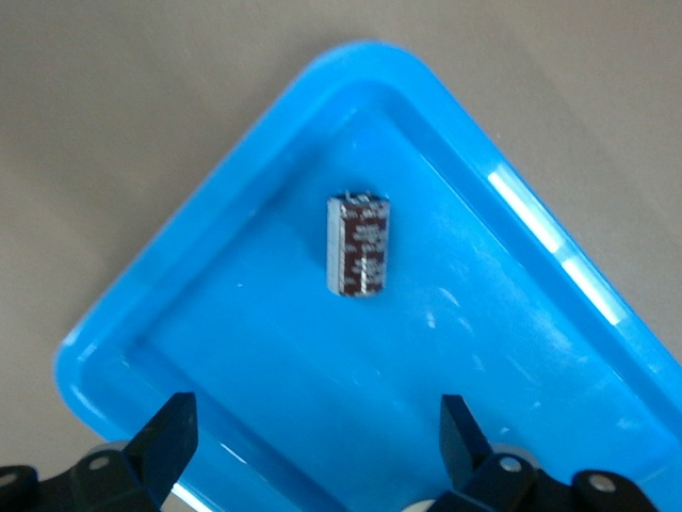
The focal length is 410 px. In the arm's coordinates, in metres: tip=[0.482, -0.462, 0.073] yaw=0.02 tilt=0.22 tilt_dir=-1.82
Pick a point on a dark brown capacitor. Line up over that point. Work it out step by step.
Dark brown capacitor: pixel (358, 245)
Going straight down, the gripper lands at: (334, 329)
Gap right in the picture: about 0.016 m
Gap up in the picture: about 0.058 m
Picture right, in the arm's axes = (cos(yaw), sin(yaw)) = (cos(0.02), sin(0.02)) = (1.000, 0.020)
Picture up, in the arm's axes = (-sin(yaw), cos(yaw)) = (-0.020, 1.000)
Move = gap right * picture right + gap up * picture up = 0.016 * (1.000, 0.020) + 0.058 * (-0.020, 1.000) = (0.015, 0.058) m
Goal = tip + move = (0.482, -0.462) + (0.015, 0.058) = (0.497, -0.404) m
Distance to move = sqrt(0.015^2 + 0.058^2) = 0.060 m
Lined up already (within 0.02 m)? 0.060 >= 0.02, so no
